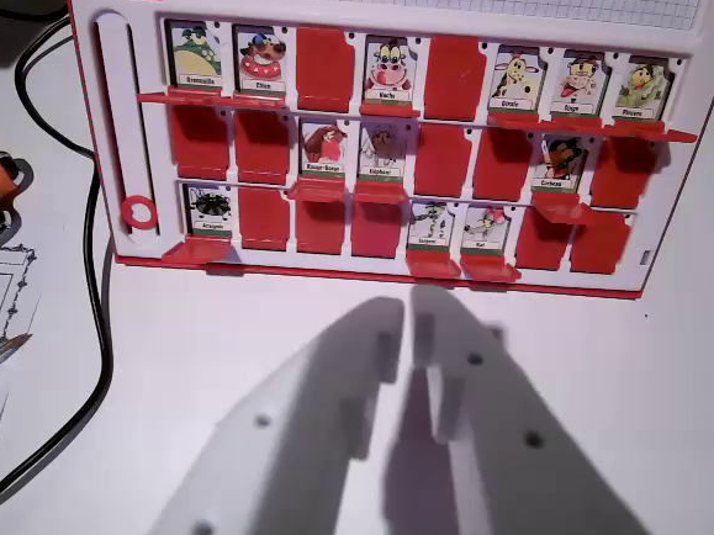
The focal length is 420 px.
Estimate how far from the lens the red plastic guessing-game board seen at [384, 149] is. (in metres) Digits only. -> 0.228
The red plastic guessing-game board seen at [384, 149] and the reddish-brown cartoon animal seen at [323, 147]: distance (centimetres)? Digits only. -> 3.2
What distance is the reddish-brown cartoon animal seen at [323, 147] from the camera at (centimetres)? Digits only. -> 22.6
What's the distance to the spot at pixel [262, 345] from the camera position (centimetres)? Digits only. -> 24.6
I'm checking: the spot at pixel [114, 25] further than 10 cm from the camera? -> Yes.
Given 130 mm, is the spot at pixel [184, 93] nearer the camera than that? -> No.
